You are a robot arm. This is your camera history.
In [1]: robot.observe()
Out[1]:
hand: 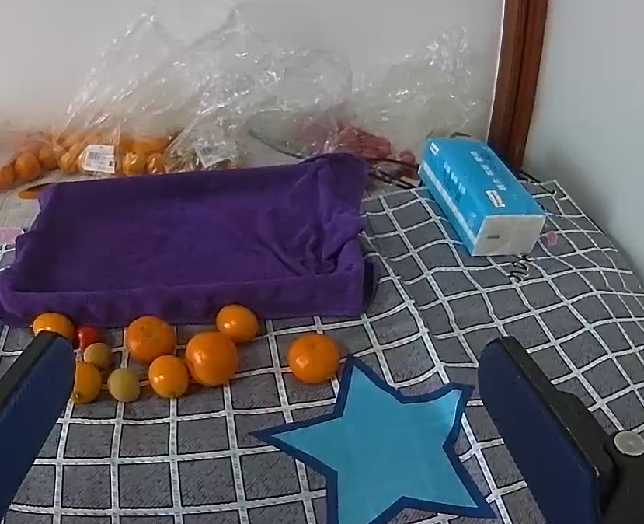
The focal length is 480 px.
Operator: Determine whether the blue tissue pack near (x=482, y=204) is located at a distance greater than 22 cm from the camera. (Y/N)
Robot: Y
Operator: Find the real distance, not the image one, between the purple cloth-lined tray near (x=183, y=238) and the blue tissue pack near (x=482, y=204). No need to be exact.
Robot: Roughly 31 cm in a straight line.
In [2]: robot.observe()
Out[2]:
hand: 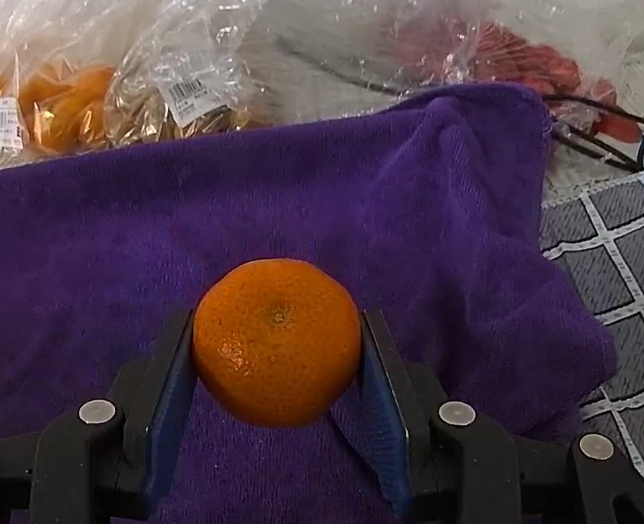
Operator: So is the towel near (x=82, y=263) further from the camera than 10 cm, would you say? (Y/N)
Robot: Y
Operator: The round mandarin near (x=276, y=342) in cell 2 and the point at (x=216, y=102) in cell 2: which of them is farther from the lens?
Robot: Probably the point at (x=216, y=102) in cell 2.
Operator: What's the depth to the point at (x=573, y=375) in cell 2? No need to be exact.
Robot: Approximately 12 cm.
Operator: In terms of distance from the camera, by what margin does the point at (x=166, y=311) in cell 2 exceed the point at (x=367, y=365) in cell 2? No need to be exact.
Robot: 9 cm, approximately.
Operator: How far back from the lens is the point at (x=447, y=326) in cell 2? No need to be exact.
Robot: Estimated at 17 cm.
